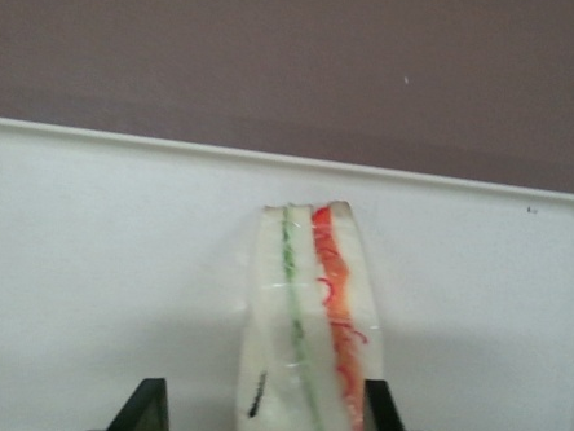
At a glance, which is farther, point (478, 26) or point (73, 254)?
point (478, 26)

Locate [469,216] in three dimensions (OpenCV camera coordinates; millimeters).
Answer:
(101, 1, 274)

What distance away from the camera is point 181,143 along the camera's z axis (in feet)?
0.861

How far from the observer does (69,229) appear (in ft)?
0.849

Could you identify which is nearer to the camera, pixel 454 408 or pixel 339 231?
pixel 339 231

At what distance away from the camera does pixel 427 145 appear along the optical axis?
0.278 metres

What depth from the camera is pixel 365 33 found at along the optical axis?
280 mm

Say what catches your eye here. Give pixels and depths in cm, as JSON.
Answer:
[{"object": "sandwich", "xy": [309, 348], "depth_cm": 22.2}, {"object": "tray", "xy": [44, 259], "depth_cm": 25.7}]

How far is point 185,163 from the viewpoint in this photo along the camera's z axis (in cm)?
26.6

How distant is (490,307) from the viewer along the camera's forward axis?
272mm

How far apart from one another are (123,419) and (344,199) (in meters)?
0.169

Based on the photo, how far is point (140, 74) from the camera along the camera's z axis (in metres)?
0.269

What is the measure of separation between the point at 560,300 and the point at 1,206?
11.96 inches

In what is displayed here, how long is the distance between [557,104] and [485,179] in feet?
0.207

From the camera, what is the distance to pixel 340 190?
26.9 centimetres

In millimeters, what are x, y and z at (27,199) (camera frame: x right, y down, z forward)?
(-131, -8, 258)

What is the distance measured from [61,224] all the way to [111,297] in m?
0.045
